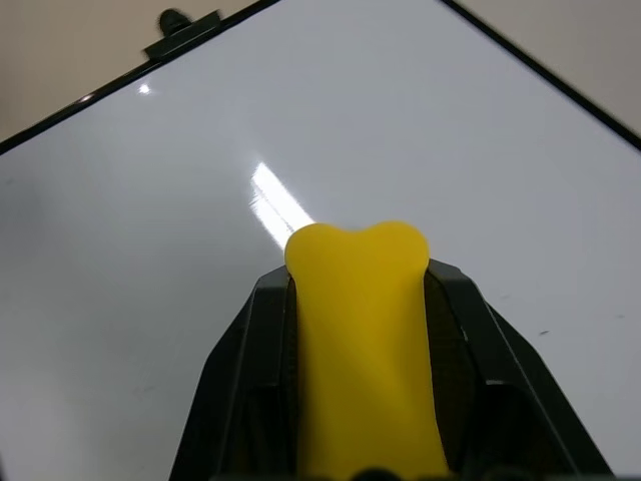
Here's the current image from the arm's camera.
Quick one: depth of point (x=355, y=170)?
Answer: Roughly 12.5 cm.
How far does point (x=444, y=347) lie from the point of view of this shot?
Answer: Roughly 7.4 cm.
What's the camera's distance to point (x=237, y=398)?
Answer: Roughly 5.9 cm.
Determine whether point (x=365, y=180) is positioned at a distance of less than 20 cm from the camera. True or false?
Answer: True.
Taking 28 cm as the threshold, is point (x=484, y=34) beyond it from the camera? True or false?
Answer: False.
